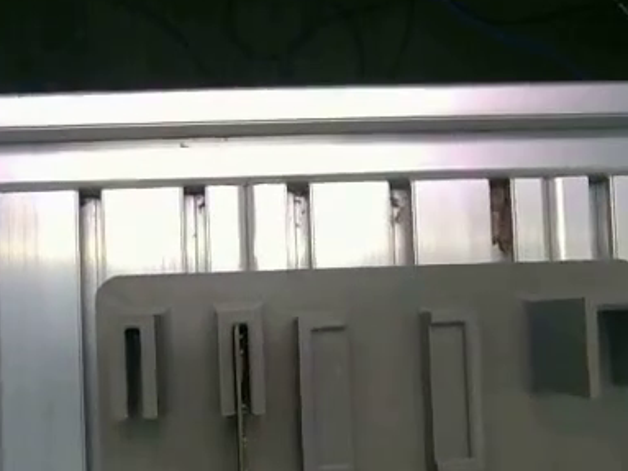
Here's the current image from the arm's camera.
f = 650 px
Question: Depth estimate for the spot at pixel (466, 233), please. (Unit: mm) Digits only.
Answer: 261

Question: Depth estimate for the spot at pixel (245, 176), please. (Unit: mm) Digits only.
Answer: 252

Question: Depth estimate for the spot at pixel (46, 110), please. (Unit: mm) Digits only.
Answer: 243

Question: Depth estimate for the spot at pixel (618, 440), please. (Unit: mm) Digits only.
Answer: 252

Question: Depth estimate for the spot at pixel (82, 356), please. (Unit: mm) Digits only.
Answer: 234

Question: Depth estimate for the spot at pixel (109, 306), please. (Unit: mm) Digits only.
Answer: 231

